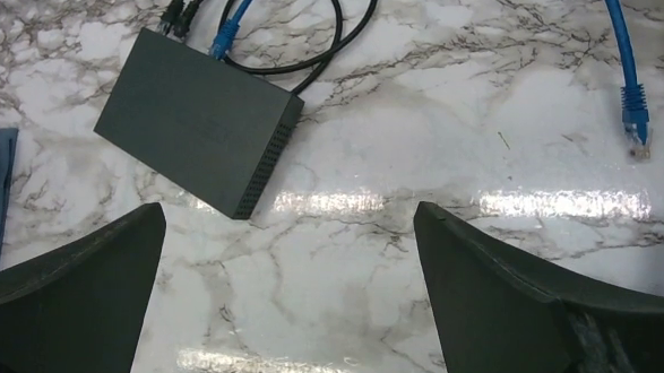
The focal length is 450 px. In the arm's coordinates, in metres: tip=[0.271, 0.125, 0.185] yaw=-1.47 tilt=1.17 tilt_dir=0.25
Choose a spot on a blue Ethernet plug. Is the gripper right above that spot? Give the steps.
Blue Ethernet plug: at (224, 38)
Where the gripper would land: (380, 248)
Gap right in the picture ~ -0.108 m
Gap up in the picture ~ 0.163 m
Picture right, in the arm's axes = (cos(yaw), sin(yaw)) = (cos(-1.47), sin(-1.47)) = (0.101, -0.995)
Picture up, in the arm's axes = (-sin(yaw), cos(yaw)) = (0.995, 0.101)
Move = gap right * picture right + gap up * picture up = -0.108 * (0.101, -0.995) + 0.163 * (0.995, 0.101) = (0.151, 0.124) m
New position = tip + move = (0.271, 0.125) + (0.151, 0.124) = (0.422, 0.249) m
Length of the move = sqrt(0.151**2 + 0.124**2) = 0.195 m
Lined up (within 0.02 m)? 0.195 >= 0.02, so no
